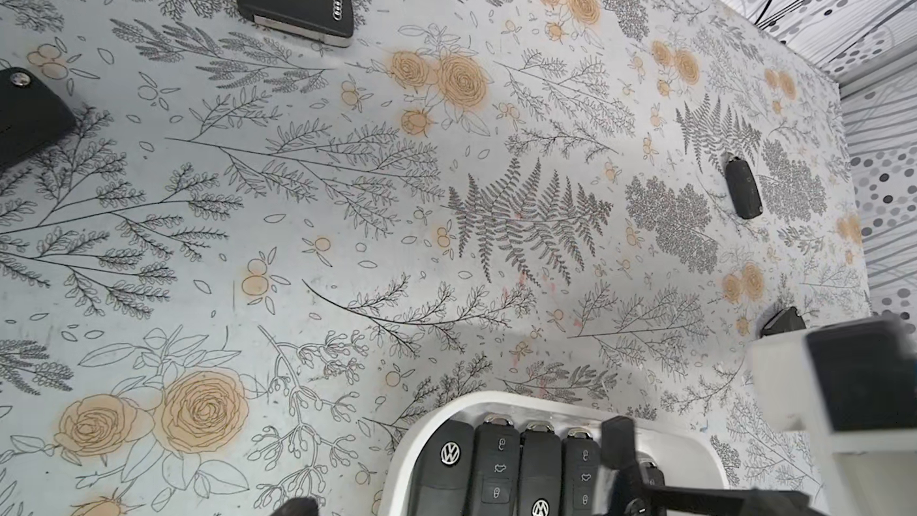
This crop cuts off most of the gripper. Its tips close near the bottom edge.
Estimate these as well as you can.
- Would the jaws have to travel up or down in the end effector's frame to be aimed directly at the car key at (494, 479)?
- The gripper should go down.
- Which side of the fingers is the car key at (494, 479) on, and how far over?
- Roughly 0.8 in to the left.
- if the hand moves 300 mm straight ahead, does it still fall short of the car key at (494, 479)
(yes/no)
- no
